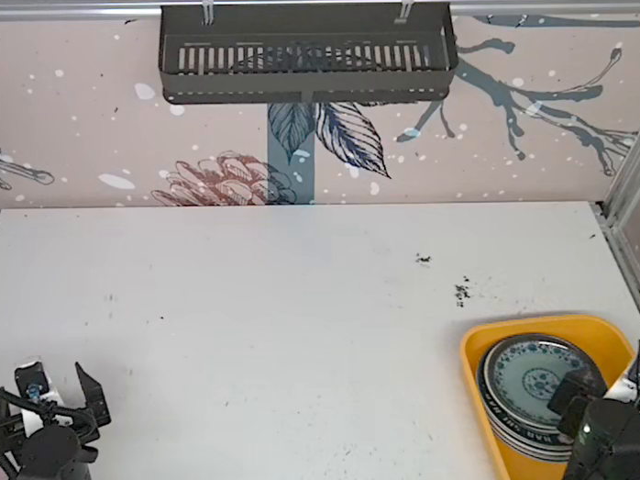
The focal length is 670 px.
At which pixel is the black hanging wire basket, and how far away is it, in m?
(211, 54), 0.955 m
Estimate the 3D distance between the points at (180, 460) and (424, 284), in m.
0.497
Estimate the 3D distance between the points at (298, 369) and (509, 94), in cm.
56.9
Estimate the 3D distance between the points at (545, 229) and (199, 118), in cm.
64.6
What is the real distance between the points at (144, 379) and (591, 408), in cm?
60.8
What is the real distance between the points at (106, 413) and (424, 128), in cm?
70.6
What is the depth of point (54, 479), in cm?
65.5
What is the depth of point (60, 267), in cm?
115.7
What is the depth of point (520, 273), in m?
1.137
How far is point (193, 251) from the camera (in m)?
1.185
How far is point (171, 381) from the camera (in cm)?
100.2
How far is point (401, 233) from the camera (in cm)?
119.7
